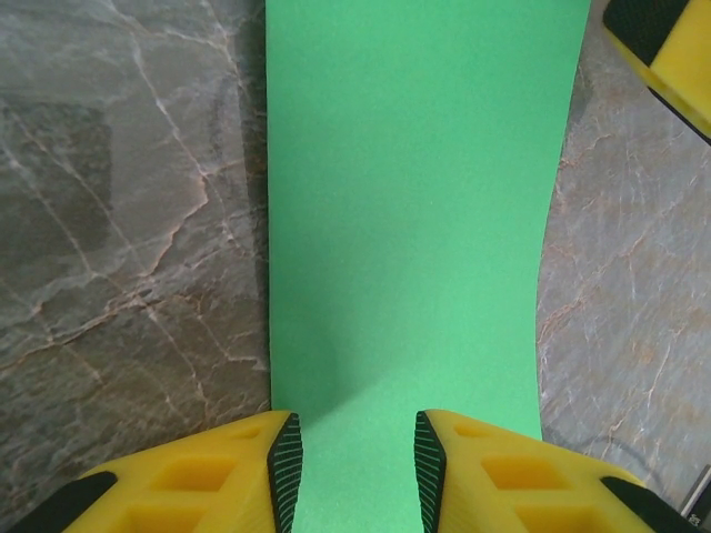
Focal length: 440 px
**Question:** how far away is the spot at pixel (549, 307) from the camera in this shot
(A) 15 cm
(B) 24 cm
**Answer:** A

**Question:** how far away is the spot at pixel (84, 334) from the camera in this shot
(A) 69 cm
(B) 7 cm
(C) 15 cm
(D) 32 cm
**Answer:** B

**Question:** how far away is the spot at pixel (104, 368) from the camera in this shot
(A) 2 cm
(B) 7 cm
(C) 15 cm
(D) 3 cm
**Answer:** B

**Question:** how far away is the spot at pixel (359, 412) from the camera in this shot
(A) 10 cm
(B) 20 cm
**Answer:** A

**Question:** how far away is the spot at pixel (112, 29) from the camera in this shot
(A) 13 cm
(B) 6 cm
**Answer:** B

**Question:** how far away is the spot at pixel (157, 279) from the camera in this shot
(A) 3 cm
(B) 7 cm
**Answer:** B

